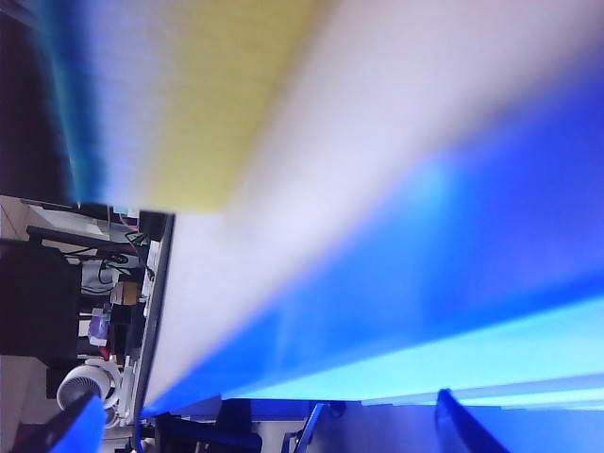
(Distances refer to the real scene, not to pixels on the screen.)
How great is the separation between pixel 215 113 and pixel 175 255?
24.9 cm

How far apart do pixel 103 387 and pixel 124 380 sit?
0.291ft

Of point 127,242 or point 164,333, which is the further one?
point 127,242

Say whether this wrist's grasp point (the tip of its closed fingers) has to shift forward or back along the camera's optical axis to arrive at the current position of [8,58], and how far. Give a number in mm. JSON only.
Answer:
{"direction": "forward", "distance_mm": 475}

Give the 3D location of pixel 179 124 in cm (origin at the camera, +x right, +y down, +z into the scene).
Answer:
(-2.0, -1.5, 6.6)

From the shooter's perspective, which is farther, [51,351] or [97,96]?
[51,351]

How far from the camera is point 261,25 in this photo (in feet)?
0.16

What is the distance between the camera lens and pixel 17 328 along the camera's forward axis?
156.5 centimetres

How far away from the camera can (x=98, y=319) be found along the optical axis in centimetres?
168.3

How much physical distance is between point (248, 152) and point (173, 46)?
2.5cm

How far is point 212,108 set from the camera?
2.47 inches

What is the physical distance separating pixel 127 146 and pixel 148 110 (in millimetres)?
11

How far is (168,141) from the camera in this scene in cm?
7.0

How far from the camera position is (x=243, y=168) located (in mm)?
80

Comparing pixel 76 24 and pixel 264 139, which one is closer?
pixel 76 24

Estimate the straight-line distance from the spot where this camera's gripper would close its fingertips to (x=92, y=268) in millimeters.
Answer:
1748

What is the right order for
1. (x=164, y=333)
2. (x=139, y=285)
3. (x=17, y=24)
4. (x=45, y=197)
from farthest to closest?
(x=139, y=285) > (x=45, y=197) > (x=17, y=24) > (x=164, y=333)

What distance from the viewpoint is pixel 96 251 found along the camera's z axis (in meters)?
1.34

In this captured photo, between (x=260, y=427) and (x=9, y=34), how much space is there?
5.211 feet

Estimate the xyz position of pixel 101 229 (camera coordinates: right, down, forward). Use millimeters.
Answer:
(-665, 15, 1393)

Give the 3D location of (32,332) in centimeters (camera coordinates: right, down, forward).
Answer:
(-103.1, 40.4, 161.6)

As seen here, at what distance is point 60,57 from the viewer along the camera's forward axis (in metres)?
0.05

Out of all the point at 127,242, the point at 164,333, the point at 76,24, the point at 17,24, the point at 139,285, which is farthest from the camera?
the point at 139,285

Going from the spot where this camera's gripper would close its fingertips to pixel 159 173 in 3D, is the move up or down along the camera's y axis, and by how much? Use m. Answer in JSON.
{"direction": "up", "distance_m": 0.047}

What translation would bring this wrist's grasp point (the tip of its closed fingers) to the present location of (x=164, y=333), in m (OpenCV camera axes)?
(-0.079, 0.030, 0.170)

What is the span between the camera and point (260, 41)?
0.169 feet

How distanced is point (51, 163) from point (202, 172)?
818mm
